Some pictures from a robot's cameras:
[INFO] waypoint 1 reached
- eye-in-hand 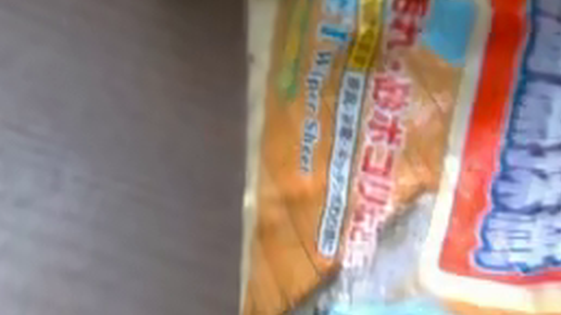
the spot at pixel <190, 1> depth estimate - 17.0 centimetres
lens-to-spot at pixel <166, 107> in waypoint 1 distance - 17.9 centimetres
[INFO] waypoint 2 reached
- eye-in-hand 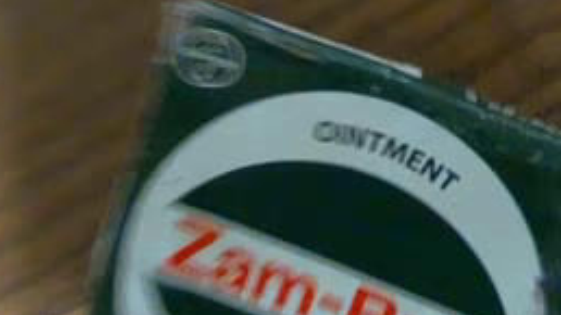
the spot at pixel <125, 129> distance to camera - 12.2 centimetres
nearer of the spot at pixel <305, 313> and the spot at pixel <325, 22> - the spot at pixel <305, 313>
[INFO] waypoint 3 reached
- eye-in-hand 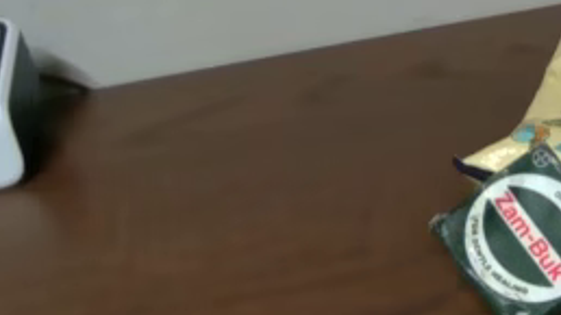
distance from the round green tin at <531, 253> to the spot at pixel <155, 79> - 40.9 centimetres
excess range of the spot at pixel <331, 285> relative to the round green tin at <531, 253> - 6.4 centimetres
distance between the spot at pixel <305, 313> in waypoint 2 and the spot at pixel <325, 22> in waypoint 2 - 4.7 centimetres
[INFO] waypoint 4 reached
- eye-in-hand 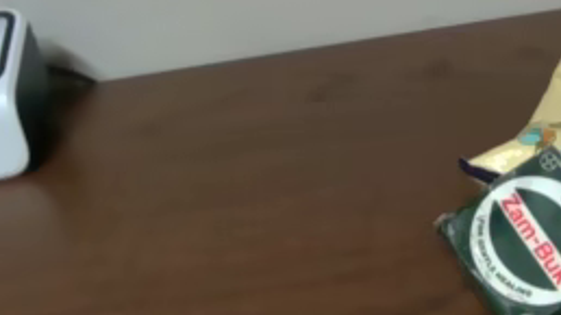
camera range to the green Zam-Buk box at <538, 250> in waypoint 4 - 29.8 centimetres
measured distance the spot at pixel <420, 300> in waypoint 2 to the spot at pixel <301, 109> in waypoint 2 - 3.0 centimetres
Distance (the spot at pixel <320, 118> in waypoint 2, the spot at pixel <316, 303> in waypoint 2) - 2.5 centimetres
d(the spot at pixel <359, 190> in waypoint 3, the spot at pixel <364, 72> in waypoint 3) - 15.9 centimetres
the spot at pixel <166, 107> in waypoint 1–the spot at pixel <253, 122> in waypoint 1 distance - 2.2 centimetres
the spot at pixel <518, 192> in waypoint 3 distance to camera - 30.5 centimetres
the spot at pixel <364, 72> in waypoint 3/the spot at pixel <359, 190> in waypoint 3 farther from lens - the spot at pixel <364, 72> in waypoint 3
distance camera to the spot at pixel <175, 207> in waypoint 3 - 45.2 centimetres
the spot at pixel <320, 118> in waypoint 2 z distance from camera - 9.5 centimetres
